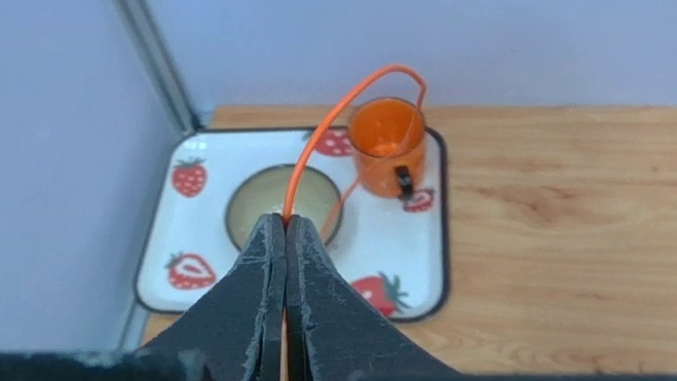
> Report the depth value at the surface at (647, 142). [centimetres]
80 centimetres
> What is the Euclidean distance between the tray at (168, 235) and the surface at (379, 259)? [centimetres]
26 centimetres
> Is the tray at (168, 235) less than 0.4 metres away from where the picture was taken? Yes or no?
No
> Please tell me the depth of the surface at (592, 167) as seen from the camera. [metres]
0.79 metres
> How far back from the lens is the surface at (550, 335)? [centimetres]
68 centimetres
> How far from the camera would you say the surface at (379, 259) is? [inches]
30 inches
